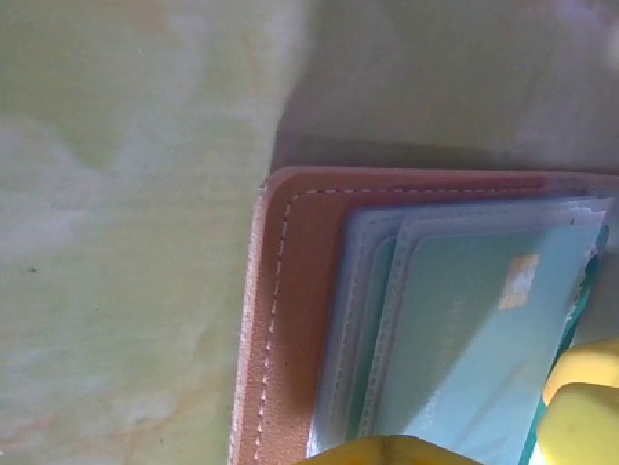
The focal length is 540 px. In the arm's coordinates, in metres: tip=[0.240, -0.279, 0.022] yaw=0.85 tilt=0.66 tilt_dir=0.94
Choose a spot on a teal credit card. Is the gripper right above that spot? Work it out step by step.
Teal credit card: at (480, 302)
Where the gripper would land: (384, 427)
Error right in the picture ~ 0.021 m
Error up in the picture ~ 0.018 m
Picture right, in the arm's axes = (cos(yaw), sin(yaw)) = (cos(0.85), sin(0.85)) = (0.660, 0.751)
Picture up, in the arm's axes = (-sin(yaw), cos(yaw)) = (-0.751, 0.660)
Move = error right * picture right + error up * picture up = 0.021 * (0.660, 0.751) + 0.018 * (-0.751, 0.660) = (0.000, 0.028) m
Target = tip + move = (0.240, -0.279) + (0.000, 0.028) = (0.240, -0.251) m
Length of the move = sqrt(0.000**2 + 0.028**2) = 0.028 m
Lined up (within 0.02 m)? 0.028 >= 0.02, so no
